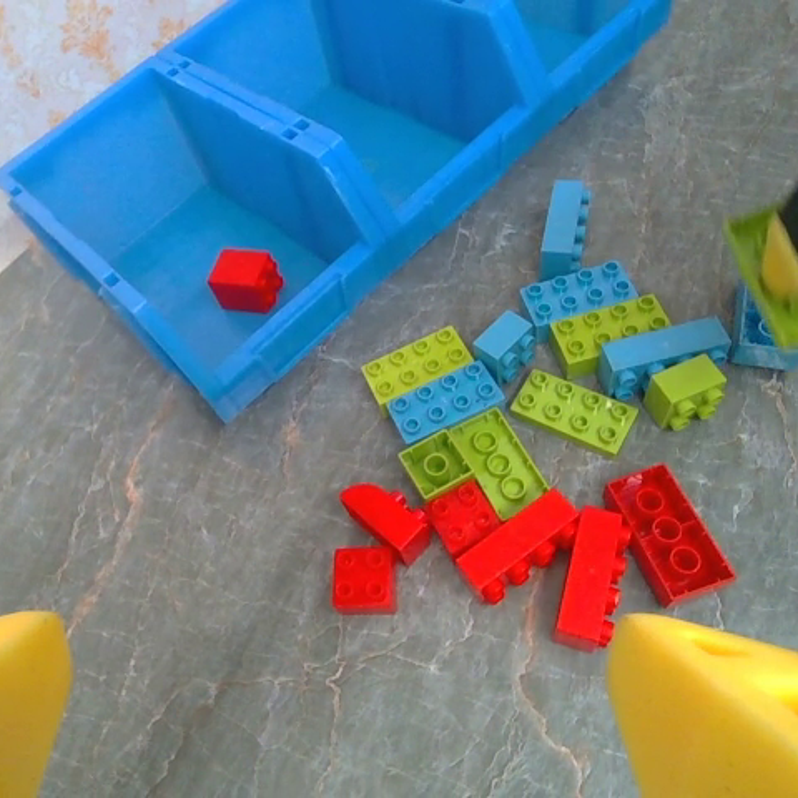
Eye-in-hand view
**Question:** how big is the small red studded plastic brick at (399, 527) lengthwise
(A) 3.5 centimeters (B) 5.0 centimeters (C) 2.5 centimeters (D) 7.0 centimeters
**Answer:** B

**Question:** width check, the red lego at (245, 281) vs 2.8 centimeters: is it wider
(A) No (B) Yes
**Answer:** B

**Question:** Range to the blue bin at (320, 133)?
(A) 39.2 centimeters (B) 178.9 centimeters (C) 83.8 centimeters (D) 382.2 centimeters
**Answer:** A

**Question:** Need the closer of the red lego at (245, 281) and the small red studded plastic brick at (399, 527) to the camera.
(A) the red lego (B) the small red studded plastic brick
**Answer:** B

